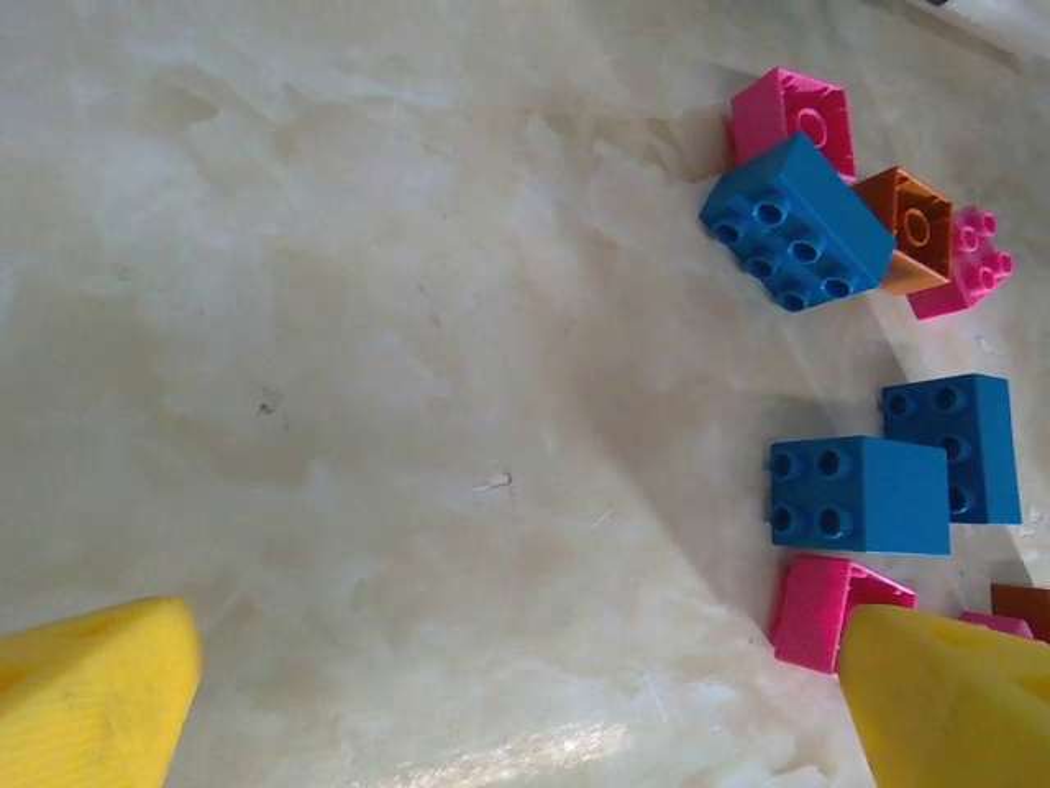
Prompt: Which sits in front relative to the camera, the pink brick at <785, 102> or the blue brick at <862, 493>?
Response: the blue brick

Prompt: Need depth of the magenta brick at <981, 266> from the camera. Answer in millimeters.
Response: roughly 235 mm

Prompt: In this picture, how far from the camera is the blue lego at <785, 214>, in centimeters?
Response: roughly 17.9 cm

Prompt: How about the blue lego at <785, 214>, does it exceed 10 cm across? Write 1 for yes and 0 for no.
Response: 0

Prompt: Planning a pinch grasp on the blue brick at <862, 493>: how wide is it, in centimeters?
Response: roughly 3.0 cm

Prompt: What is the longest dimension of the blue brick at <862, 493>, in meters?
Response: roughly 0.049 m

